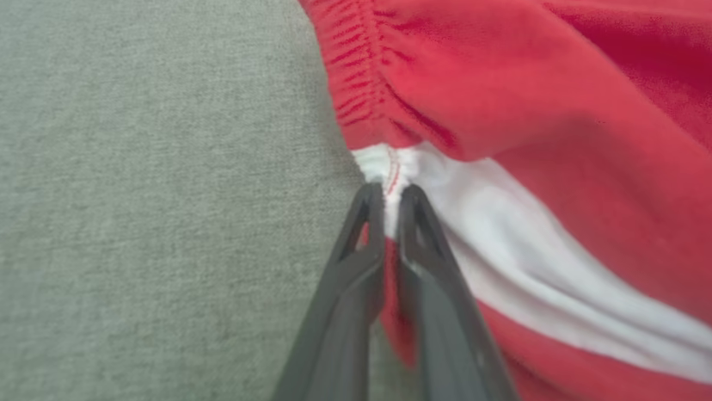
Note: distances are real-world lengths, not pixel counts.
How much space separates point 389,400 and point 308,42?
0.126 m

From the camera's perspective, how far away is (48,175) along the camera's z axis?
0.400ft

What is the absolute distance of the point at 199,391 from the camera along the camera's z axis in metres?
0.093

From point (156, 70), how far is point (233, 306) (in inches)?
3.71

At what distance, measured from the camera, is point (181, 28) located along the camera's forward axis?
0.162m

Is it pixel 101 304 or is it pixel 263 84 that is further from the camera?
pixel 263 84

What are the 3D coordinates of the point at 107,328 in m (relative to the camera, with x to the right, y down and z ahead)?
(-0.058, 0.030, 0.099)

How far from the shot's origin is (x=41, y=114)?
0.135 metres

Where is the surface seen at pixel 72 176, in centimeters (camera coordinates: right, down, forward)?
(-8.2, -0.7, 12.2)

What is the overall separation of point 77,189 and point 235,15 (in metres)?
0.093

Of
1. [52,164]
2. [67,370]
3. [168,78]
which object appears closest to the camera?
[67,370]

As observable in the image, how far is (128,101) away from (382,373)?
11.7cm

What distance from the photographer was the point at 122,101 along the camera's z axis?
0.454 ft

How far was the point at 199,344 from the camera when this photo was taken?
9.8 centimetres

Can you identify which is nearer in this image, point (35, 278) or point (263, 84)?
point (35, 278)

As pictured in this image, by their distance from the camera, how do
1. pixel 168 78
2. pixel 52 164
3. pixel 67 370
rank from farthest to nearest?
pixel 168 78 > pixel 52 164 > pixel 67 370

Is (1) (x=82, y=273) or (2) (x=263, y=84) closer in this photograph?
(1) (x=82, y=273)

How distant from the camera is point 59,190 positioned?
119 millimetres

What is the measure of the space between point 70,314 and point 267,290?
47 millimetres

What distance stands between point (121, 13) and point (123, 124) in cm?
6.8

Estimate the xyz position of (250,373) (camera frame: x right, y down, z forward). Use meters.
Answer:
(-0.024, 0.039, 0.095)

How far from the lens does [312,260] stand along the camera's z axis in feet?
0.357

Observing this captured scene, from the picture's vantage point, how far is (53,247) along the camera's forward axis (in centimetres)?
11.0
